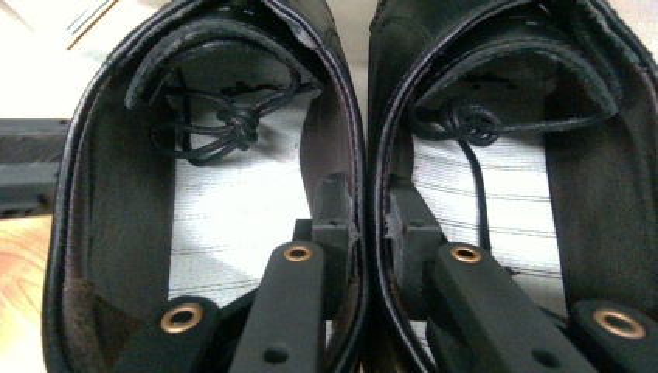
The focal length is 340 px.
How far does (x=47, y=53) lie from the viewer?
30.9 cm

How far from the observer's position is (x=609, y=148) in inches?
6.27

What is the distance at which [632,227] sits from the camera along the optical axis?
0.14 m

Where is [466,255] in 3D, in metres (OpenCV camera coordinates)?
(0.031, 0.015, 0.075)

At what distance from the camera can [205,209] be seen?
206 millimetres

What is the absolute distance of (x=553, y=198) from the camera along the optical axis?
0.19 m

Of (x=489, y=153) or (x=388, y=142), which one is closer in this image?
(x=388, y=142)

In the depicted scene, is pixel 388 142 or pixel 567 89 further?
pixel 567 89

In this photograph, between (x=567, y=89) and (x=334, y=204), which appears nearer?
(x=334, y=204)

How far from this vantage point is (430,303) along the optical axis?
7.8 centimetres

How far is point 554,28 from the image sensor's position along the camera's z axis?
11.3 cm

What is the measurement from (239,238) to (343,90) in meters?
0.12

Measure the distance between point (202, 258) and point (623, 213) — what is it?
0.683ft

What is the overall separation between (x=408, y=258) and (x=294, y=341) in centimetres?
3.9

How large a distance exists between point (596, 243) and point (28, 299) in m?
0.32

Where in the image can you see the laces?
(233, 123)

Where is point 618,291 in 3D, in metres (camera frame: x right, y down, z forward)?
(0.122, 0.044, 0.141)

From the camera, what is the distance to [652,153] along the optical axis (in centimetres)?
12.0
